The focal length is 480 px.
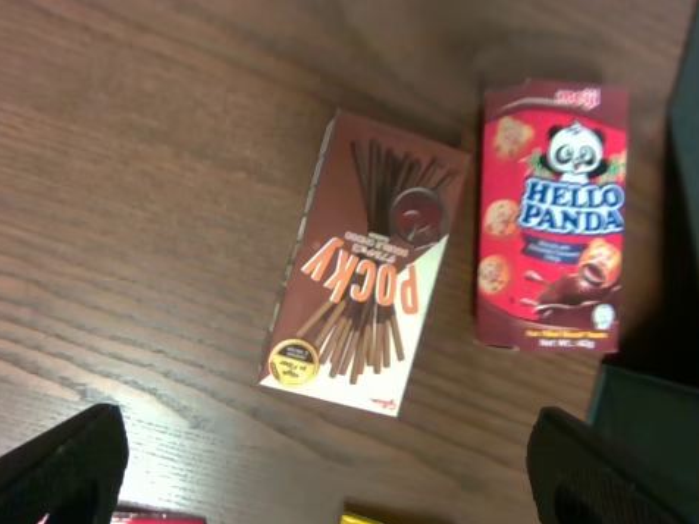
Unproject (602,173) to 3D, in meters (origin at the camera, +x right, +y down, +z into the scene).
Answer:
(0.133, -0.046, 0.257)

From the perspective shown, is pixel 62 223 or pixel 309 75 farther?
pixel 309 75

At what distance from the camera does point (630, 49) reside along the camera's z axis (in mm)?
308

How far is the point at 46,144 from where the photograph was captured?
245 millimetres

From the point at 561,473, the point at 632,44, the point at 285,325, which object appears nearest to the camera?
the point at 561,473

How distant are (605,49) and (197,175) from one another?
0.861ft

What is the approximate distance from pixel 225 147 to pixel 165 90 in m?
0.045

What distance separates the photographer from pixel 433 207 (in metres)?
0.259

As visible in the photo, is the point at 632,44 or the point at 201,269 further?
the point at 632,44

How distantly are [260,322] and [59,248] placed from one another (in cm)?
11.5

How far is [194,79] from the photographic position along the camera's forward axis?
0.851 feet

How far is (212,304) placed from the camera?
26.1 cm

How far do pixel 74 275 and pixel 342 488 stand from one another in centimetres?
19.2

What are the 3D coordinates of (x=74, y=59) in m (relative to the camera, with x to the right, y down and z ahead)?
(-0.148, -0.109, 0.248)

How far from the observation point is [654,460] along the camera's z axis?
0.258 meters

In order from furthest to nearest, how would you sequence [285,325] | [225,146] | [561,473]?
[225,146] → [285,325] → [561,473]

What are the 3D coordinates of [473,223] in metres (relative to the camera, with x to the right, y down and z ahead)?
(0.074, -0.023, 0.289)

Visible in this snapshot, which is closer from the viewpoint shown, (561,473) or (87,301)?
(561,473)

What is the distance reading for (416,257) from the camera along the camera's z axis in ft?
0.843

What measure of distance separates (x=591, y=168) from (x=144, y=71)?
0.803ft

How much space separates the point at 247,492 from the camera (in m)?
0.265

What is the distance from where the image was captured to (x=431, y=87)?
284mm

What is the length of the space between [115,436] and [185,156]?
7.75 inches
